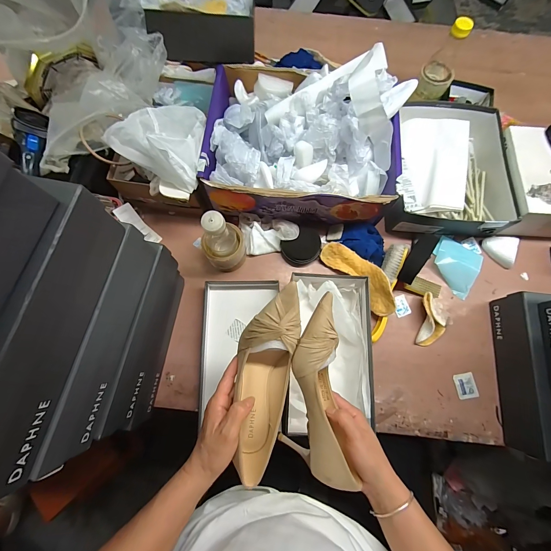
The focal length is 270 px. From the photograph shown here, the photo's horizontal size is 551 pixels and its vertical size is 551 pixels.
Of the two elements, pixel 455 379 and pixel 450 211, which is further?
pixel 450 211

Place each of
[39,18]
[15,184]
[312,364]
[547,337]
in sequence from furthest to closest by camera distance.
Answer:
[39,18] > [547,337] > [312,364] > [15,184]

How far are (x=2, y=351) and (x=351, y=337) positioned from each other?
0.51m

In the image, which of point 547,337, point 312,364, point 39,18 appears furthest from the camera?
point 39,18

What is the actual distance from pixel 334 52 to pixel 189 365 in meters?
0.97

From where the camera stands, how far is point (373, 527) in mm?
348

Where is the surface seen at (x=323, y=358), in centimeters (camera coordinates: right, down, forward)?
(6.3, 10.8, 35.7)

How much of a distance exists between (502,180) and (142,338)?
0.83 metres

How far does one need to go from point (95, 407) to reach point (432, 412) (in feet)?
1.98

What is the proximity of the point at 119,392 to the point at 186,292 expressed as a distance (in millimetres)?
264

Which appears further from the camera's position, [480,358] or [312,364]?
[480,358]

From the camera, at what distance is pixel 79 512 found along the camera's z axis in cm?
93.5

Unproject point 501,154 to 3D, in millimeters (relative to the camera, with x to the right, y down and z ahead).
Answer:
(524, -281, 632)

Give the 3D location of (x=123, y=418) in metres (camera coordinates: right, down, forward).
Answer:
(-0.245, 0.230, 0.440)

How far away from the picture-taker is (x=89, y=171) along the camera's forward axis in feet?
1.83

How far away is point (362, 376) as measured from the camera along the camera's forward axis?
0.52 m

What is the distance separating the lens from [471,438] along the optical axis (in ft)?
1.79

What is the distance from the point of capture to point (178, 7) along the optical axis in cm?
58.7

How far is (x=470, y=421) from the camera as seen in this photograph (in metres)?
0.56

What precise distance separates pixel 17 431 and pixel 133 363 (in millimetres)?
180

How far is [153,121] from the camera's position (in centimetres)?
52.7

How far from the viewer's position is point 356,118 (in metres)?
0.54

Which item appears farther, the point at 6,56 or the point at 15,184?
the point at 6,56
